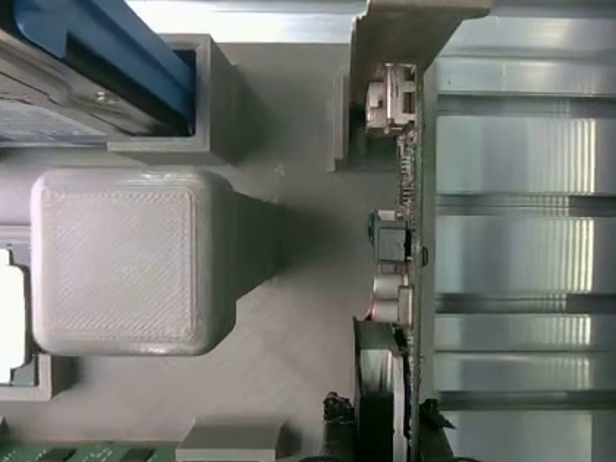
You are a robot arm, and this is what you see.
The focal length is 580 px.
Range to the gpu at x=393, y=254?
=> 14.3 centimeters from the camera.
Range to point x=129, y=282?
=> 8.7 centimeters from the camera.
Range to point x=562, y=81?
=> 22.8 centimeters from the camera.
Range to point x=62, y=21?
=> 11.2 centimeters from the camera.
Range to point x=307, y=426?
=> 22.9 centimeters from the camera.
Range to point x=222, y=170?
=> 23.0 centimeters from the camera.
